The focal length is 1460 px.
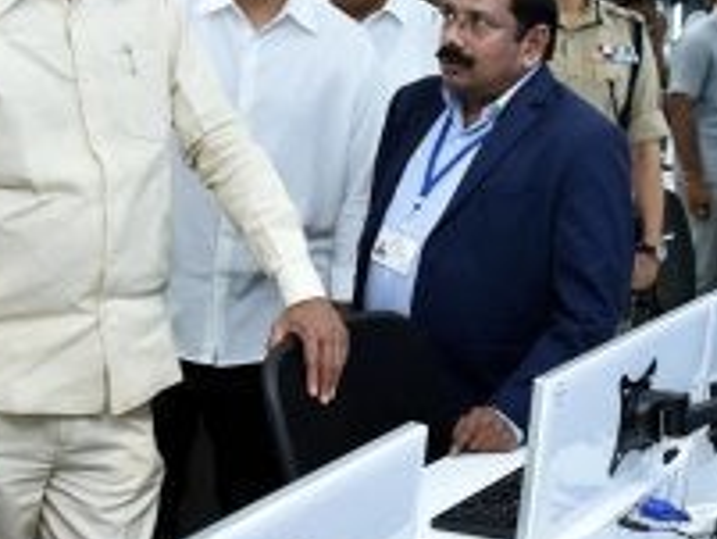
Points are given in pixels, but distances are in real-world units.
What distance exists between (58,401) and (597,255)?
85 centimetres

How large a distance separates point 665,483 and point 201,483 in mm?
1651

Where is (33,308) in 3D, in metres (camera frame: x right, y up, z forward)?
(-0.42, -0.05, 1.86)

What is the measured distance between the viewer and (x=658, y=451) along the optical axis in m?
1.72

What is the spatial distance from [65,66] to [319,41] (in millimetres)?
850

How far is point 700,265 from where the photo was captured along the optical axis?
5.22 m

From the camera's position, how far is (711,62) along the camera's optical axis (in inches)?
200

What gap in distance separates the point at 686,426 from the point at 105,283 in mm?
758

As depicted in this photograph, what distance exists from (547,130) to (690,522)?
71cm

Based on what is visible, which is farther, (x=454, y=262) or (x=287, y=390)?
(x=454, y=262)

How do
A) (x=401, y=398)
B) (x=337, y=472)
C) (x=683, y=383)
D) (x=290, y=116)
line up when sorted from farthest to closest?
(x=290, y=116), (x=401, y=398), (x=683, y=383), (x=337, y=472)

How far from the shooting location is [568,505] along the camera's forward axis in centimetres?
150

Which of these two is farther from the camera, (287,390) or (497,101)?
(497,101)

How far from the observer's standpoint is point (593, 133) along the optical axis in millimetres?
2292

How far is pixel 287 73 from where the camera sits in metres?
2.62

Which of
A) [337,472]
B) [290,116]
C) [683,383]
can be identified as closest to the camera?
[337,472]

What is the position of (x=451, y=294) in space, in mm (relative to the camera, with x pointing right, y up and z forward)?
(147, -39, 2323)

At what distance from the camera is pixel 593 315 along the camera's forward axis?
2230mm

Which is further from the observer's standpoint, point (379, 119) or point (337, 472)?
point (379, 119)

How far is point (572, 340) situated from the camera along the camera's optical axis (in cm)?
224

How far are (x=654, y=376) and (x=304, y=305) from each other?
0.50 meters

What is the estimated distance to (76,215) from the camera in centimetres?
186

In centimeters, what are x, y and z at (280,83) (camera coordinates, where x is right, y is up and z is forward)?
(-14, 33, 262)
